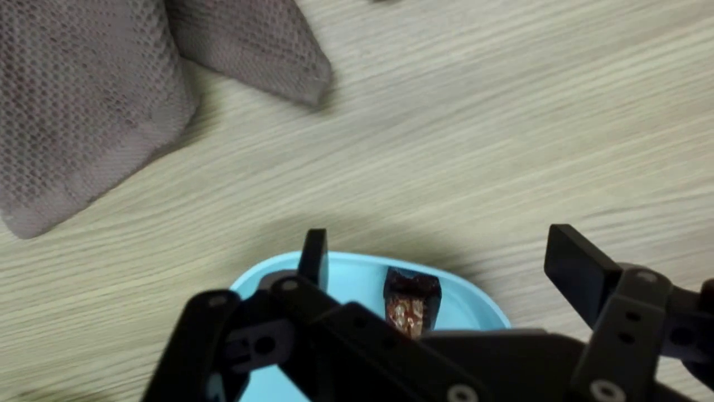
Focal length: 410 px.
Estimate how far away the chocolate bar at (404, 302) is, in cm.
24.6
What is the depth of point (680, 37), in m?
0.235
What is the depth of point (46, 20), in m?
0.244
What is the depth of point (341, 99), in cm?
25.0
